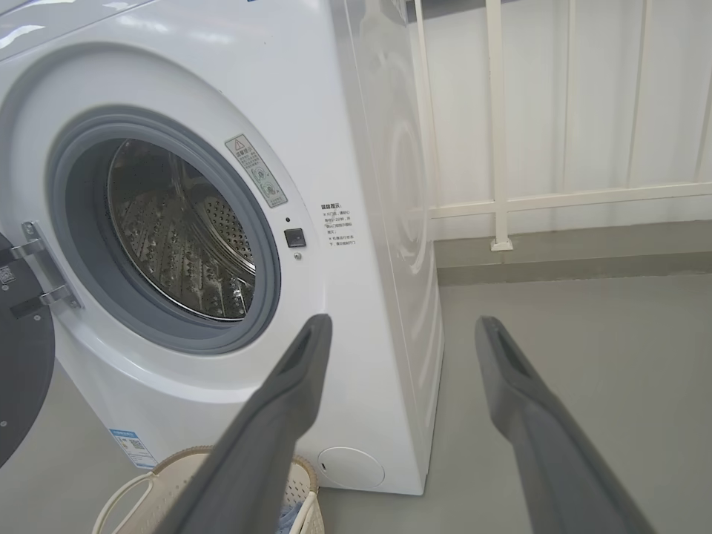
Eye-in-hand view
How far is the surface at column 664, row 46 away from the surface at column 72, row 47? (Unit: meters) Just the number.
1.208

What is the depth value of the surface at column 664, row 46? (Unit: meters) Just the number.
0.836

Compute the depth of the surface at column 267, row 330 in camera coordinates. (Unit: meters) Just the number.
0.495

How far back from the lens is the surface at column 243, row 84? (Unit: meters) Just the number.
0.338

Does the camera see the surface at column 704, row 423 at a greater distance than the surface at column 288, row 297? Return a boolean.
true

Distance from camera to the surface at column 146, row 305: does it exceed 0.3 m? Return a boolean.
true

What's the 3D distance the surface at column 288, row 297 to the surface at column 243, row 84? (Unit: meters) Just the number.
0.236

